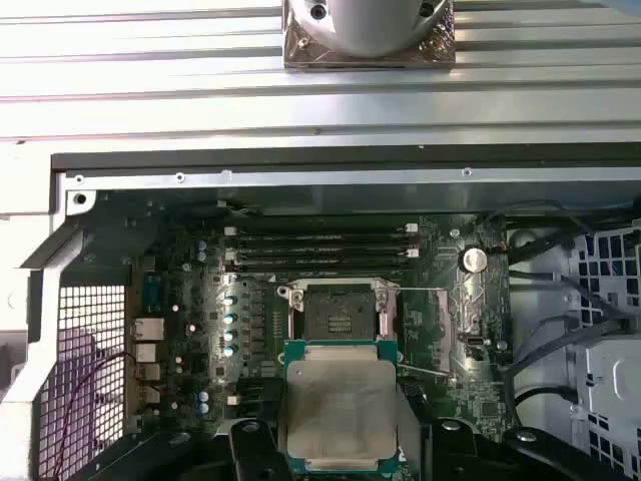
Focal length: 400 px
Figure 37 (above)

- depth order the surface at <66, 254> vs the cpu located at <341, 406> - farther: The surface at <66, 254>
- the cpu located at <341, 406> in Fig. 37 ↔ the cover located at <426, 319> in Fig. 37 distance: 19 centimetres
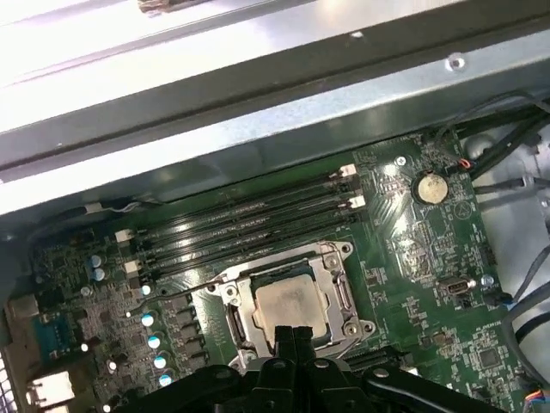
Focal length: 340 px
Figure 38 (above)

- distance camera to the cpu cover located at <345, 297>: 22 centimetres
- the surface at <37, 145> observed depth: 8 centimetres
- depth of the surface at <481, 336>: 23 centimetres
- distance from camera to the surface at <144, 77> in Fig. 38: 25 centimetres
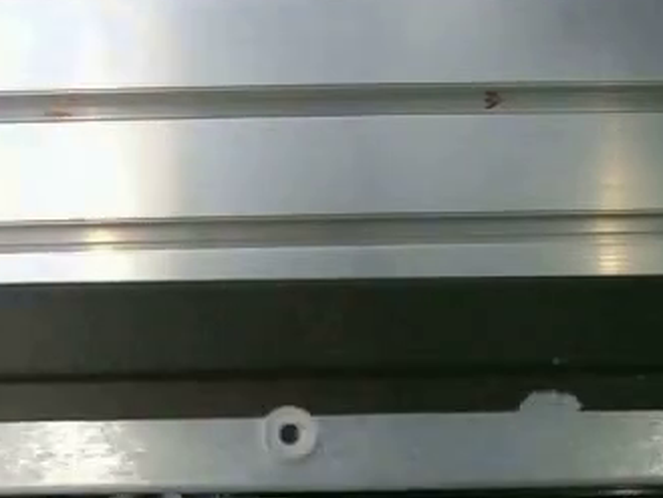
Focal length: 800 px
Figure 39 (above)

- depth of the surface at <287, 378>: 7 centimetres
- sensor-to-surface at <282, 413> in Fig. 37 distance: 14 centimetres
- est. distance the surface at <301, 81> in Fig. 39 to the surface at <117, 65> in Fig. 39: 6 centimetres
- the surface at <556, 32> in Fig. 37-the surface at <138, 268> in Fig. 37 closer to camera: The surface at <138, 268> in Fig. 37
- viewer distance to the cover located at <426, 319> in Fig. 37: 33 centimetres
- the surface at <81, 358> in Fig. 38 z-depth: 22 centimetres
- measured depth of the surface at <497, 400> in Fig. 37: 32 centimetres
